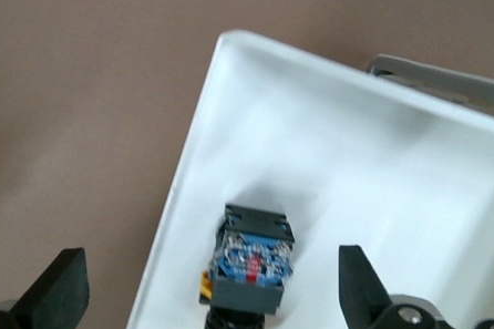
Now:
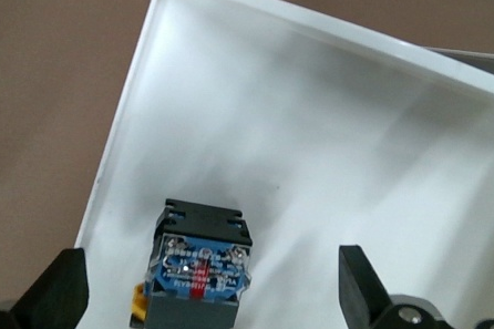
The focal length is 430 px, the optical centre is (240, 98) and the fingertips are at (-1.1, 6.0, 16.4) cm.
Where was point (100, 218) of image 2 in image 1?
[174, 218]
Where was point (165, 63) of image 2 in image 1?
[226, 98]
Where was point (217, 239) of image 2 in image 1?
[266, 236]
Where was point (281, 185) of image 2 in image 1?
[319, 194]
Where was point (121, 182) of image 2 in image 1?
[190, 190]
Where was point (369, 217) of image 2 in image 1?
[393, 222]
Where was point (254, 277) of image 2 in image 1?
[296, 267]
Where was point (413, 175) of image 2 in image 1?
[429, 188]
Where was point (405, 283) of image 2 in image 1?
[426, 279]
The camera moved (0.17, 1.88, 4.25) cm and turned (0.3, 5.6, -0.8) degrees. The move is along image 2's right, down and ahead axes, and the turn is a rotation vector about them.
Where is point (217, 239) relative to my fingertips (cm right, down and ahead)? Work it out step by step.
Same point in image 1: (266, 236)
Lens distortion: too large to triangulate
Depth ≈ 15.2 cm
Right of the camera = (x − centre x) × depth ÷ focal length = (217 − 240) × 15.2 ÷ 430 = -0.8 cm
Down from the camera = (y − centre y) × depth ÷ focal length = (239 − 98) × 15.2 ÷ 430 = 5.0 cm
Offset = (right, down, depth) − fingertips = (-0.8, 5.0, 15.2) − (-1.1, 6.0, 16.4) = (0.3, -1.0, -1.2) cm
If I closed now, would that point be between the fingertips? maybe
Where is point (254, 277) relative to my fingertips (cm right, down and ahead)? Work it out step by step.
Same point in image 1: (296, 267)
Lens distortion: small
Corrected for the turn = (296, 267) rotated by (-0.3, -5.6, 0.8) degrees = (251, 269)
Shift in y = 269 − 277 = -8 px, too small to triangulate
Depth ≈ 19.0 cm
Right of the camera = (x − centre x) × depth ÷ focal length = (254 − 240) × 19.0 ÷ 430 = 0.6 cm
Down from the camera = (y − centre y) × depth ÷ focal length = (277 − 98) × 19.0 ÷ 430 = 7.9 cm
Offset = (right, down, depth) − fingertips = (0.6, 7.9, 19.0) − (-1.1, 6.0, 16.4) = (1.7, 1.9, 2.6) cm
If I closed now, would that point be between the fingertips? no
